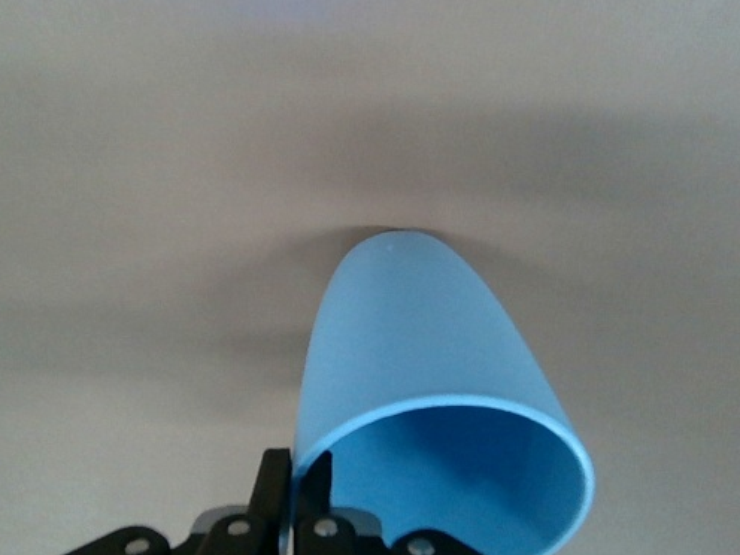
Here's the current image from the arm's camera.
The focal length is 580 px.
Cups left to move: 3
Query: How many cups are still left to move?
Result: There are 3 cups left to move.
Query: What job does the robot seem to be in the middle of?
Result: Picking up or placing a cup
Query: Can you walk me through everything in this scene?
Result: A smooth blue cup lies tilted with its open end toward the camera, and a black gripper holds its rim at the lower left. Behind it is a plain greyish surface with soft shadows spreading around the cup. Nothing else is in view.
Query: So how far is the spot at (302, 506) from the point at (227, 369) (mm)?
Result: 129 millimeters.
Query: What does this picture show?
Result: A black gripper pinches the rim of a light blue cup against a plain grey surface.
